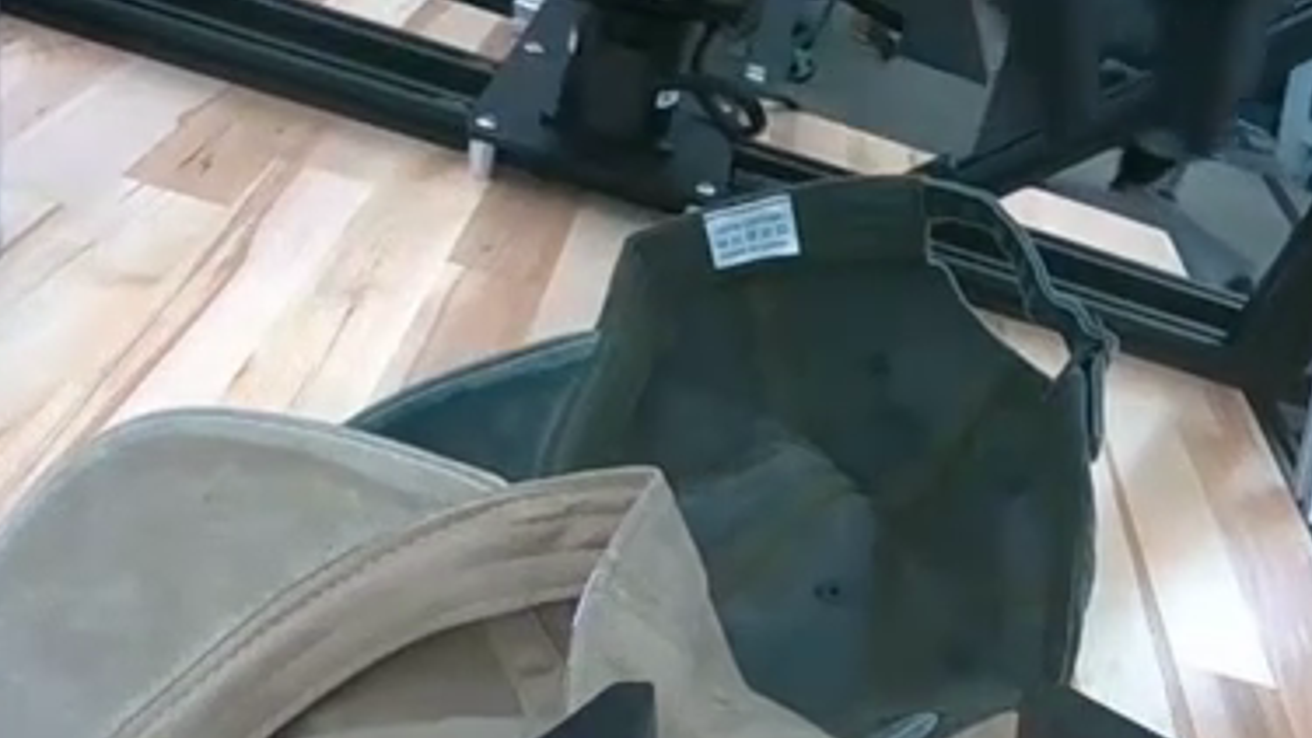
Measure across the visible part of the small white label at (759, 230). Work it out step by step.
True span ≈ 3.1 cm
Edge pixels: (708, 241), (793, 223)
Span in the image = √((793 - 708)² + (241 - 223)²) = 87 px
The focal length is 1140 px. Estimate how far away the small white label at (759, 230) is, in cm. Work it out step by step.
Distance from the camera = focal length × true span / span in the image = 1140 × 3.1 / 87 = 40.6 cm
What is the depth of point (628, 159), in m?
0.551
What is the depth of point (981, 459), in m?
0.397
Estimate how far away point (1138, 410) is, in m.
0.563
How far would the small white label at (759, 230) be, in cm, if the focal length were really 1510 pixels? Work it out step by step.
Distance from the camera = focal length × true span / span in the image = 1510 × 3.1 / 87 = 53.8 cm
